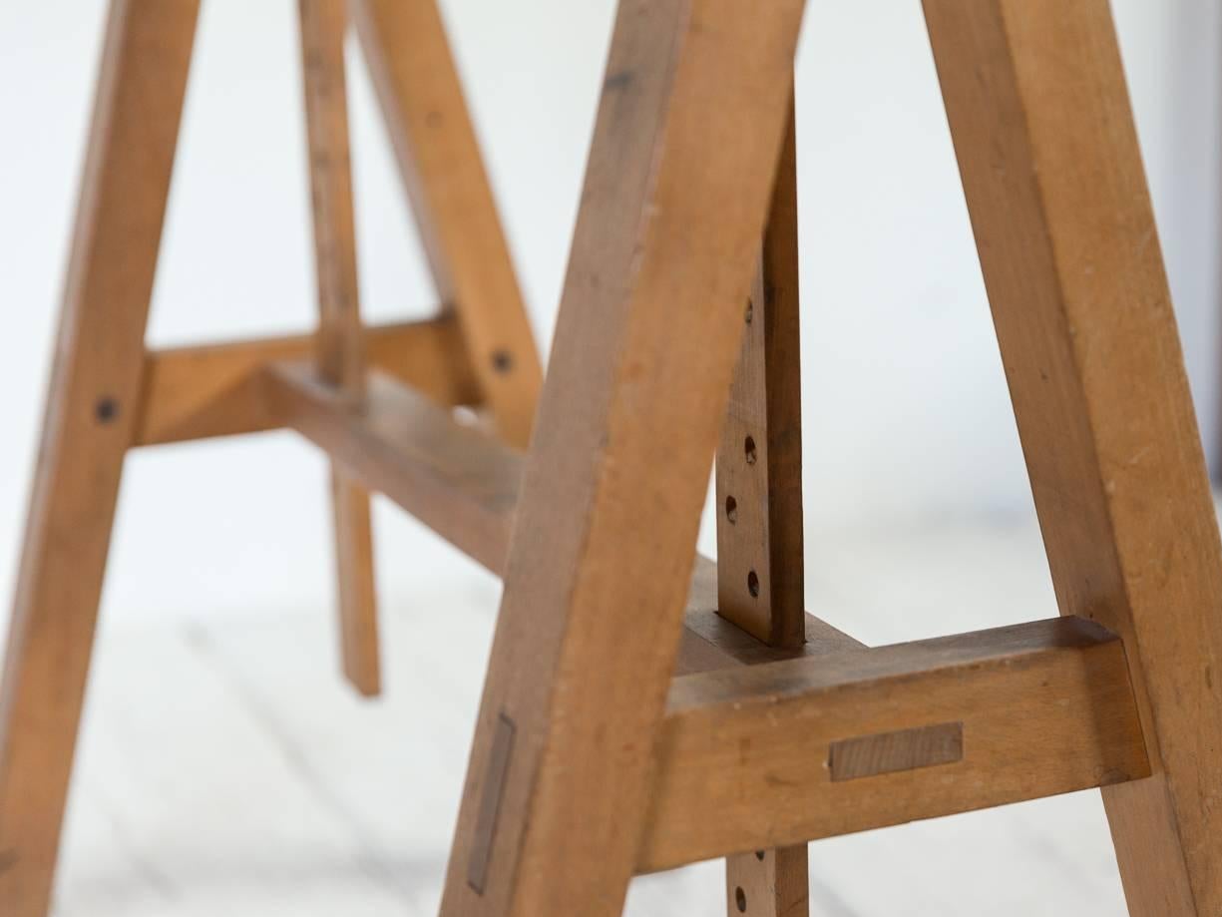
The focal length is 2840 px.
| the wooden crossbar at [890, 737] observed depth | 44 inches. |
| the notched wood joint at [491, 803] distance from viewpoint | 42 inches. |
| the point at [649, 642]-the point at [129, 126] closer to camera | The point at [649, 642]. |
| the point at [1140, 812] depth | 46 inches. |
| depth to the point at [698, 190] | 41 inches. |
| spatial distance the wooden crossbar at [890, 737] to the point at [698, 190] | 9 inches. |
